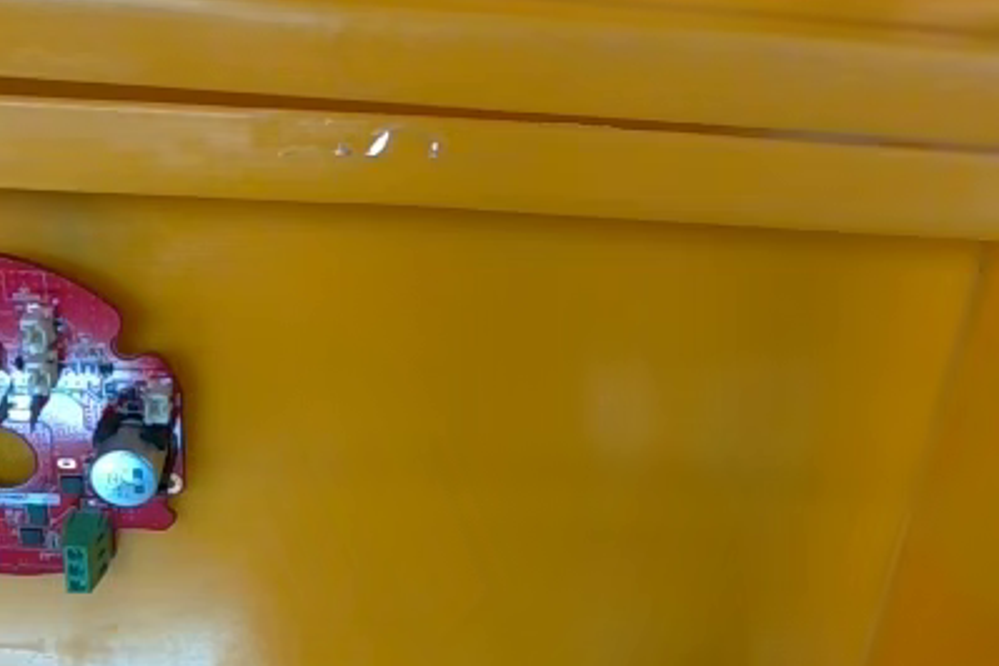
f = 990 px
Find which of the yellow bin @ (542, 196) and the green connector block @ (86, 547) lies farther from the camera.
green connector block

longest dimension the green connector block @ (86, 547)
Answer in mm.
20

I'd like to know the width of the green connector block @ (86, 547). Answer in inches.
0.5

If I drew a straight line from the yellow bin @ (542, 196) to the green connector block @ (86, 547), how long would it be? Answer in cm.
14.1

